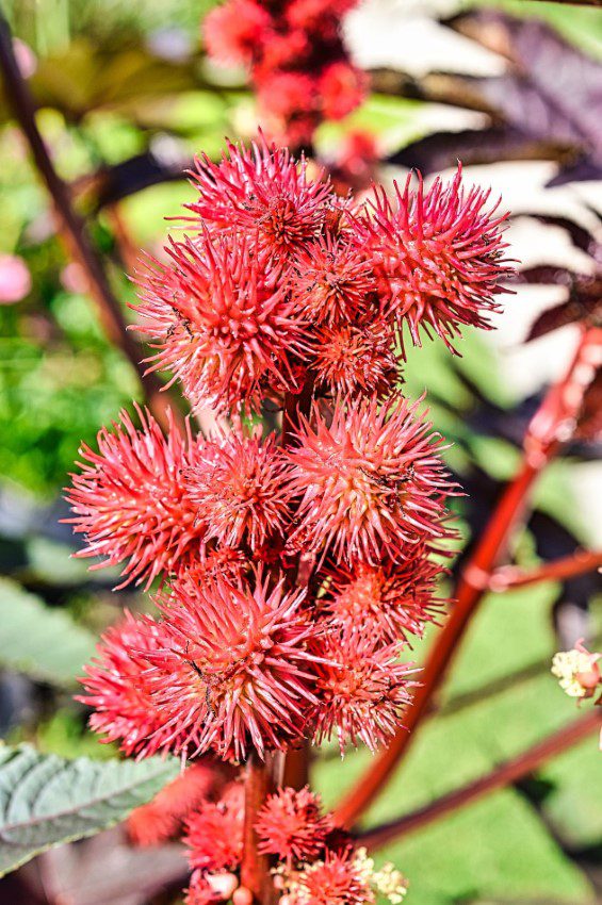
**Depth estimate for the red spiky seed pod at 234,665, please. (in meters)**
0.255 meters

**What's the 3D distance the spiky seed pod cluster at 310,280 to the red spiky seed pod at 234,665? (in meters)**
0.069 meters

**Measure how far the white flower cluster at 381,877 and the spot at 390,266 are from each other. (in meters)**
0.119 meters

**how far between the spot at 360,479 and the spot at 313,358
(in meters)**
0.025 meters

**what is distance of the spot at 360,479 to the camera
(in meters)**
0.255 meters

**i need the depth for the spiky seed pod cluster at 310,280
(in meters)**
0.251 meters

